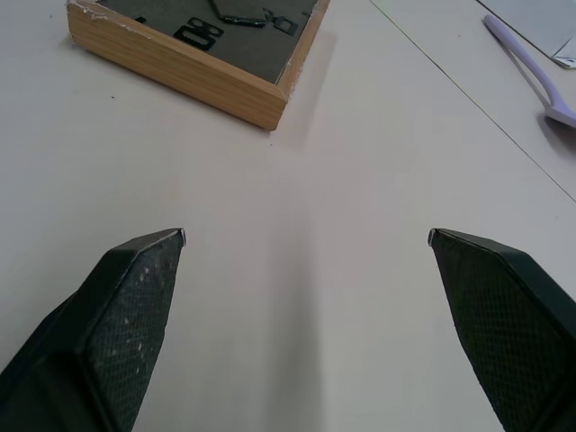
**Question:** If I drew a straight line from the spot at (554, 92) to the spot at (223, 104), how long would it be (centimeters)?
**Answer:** 29.8

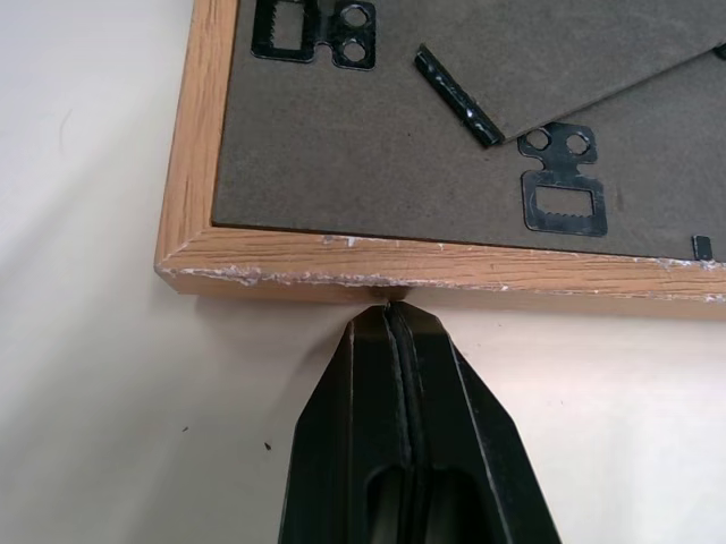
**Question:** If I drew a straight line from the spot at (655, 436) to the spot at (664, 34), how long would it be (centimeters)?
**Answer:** 10.2

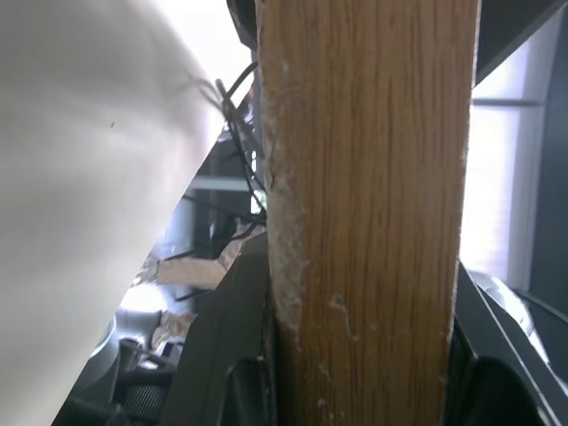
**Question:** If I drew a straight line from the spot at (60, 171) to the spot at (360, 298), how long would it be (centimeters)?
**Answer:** 13.1

